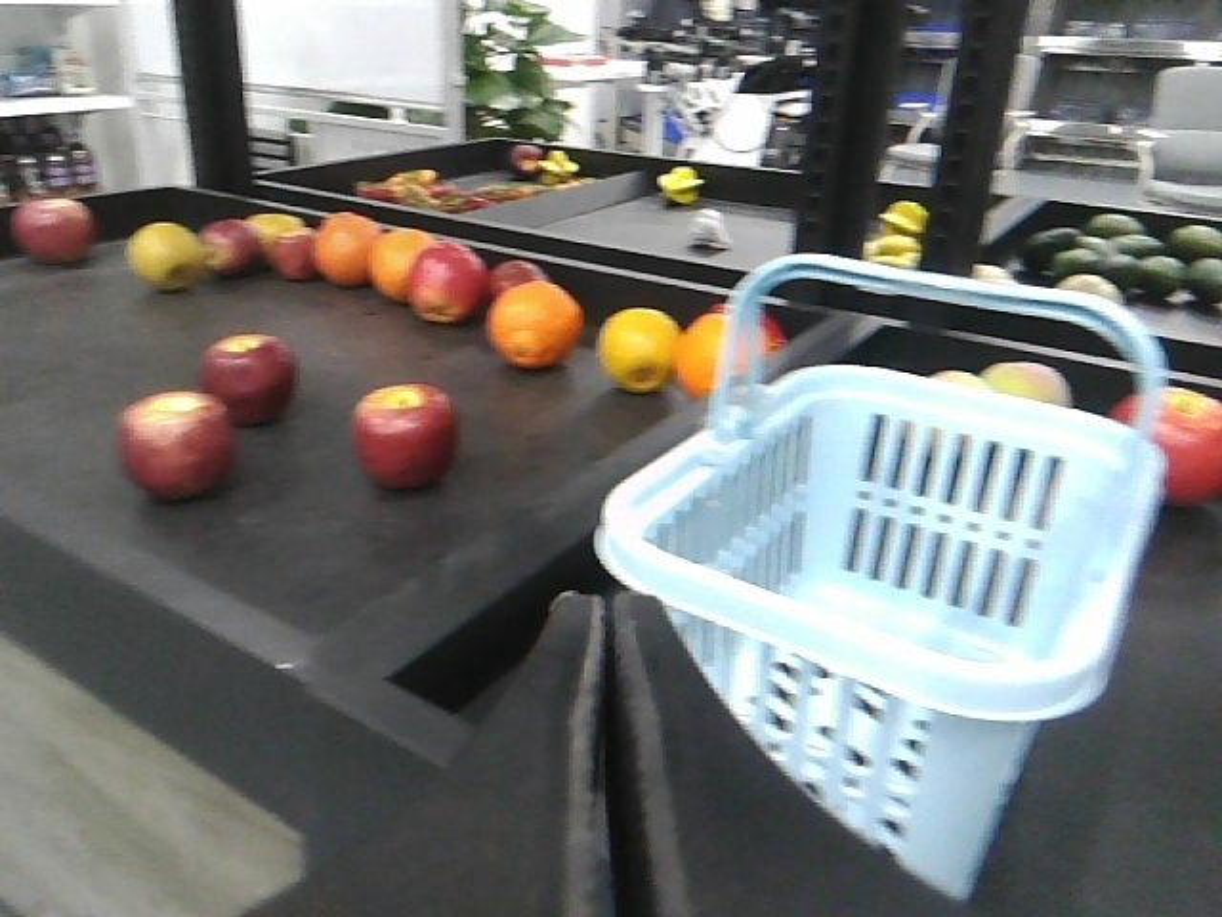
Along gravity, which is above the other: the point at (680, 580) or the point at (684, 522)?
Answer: The point at (680, 580).
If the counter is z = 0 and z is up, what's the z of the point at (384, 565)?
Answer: Around 0 cm.
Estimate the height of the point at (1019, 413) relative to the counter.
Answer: Around 15 cm.
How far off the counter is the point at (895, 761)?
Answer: Around 10 cm.
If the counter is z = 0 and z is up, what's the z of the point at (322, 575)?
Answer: Around 0 cm.
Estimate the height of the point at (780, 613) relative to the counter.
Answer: Around 16 cm.
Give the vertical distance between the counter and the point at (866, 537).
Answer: Around 5 cm.
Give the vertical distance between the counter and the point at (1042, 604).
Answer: Around 4 cm.
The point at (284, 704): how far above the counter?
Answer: Around 5 cm.
